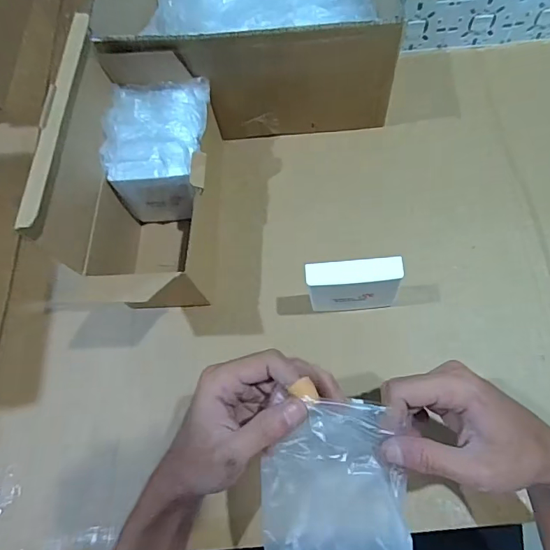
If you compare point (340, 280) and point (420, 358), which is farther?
point (420, 358)

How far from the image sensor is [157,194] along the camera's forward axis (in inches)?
18.14

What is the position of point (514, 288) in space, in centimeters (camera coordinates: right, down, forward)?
(25.8, 1.4, 43.7)

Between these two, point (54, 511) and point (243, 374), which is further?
point (54, 511)

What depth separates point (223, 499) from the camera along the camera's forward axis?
0.395m

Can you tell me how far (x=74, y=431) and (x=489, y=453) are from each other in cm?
37.8

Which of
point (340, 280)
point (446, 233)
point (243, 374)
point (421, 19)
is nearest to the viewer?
point (243, 374)

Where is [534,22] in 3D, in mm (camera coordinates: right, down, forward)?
(342, -331, 526)

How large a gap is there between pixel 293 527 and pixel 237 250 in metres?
0.284

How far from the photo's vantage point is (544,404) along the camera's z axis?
394 millimetres

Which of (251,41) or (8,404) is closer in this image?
(251,41)

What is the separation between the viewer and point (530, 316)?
1.395ft

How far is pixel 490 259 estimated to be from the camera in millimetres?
448

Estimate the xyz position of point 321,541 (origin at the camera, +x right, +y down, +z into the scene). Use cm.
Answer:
(3.3, 17.7, 28.6)

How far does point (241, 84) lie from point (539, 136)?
1.181 feet

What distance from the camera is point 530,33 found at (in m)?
0.540

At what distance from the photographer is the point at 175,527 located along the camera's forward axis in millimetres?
317

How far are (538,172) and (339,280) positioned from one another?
29.7cm

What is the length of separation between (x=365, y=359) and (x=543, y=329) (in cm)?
18.6

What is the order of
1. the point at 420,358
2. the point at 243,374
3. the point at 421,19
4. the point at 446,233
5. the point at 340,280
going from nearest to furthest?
1. the point at 243,374
2. the point at 340,280
3. the point at 420,358
4. the point at 446,233
5. the point at 421,19

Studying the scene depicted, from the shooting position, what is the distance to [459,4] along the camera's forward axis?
50.1 cm

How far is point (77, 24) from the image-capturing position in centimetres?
38.0

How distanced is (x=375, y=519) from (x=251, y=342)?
218 millimetres
